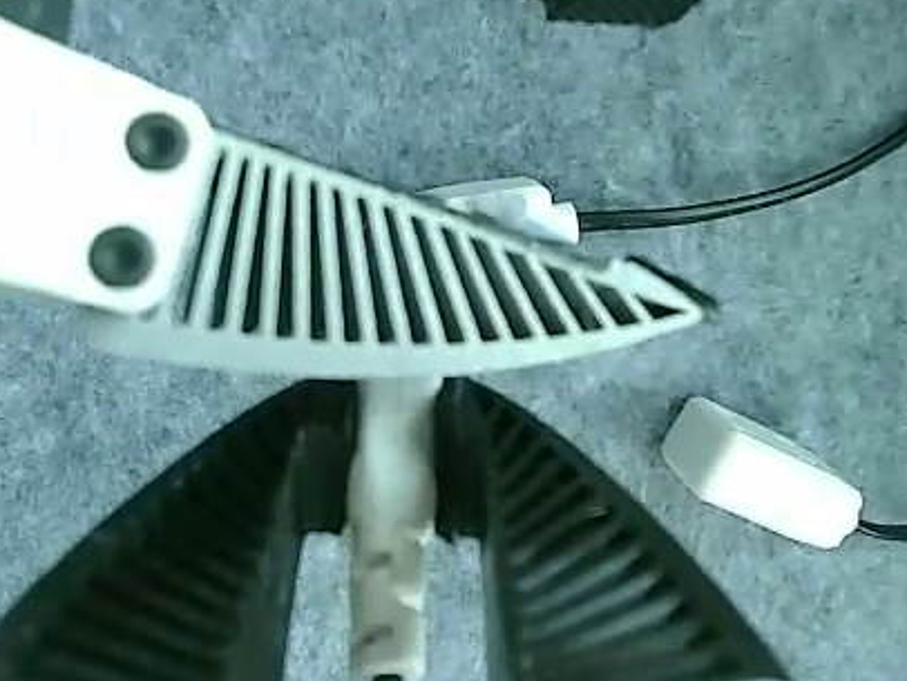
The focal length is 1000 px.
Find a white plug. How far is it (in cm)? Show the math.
Position in the image: (740, 467)
Edges: (669, 431), (857, 525)
Size in the image = √((857 - 669)² + (525 - 431)²) = 210 px
Physical size ≈ 5.5 cm
Distance from the camera = focal length · physical size / size in the image = 1000 · 5.5 / 210 = 26.2 cm
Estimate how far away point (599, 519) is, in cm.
10.1
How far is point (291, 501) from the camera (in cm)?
10.8
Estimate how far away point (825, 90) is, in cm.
28.8
